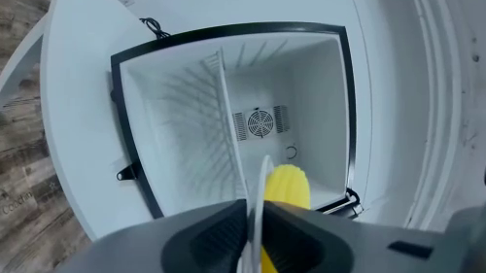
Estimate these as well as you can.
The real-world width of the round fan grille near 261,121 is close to 80 mm.
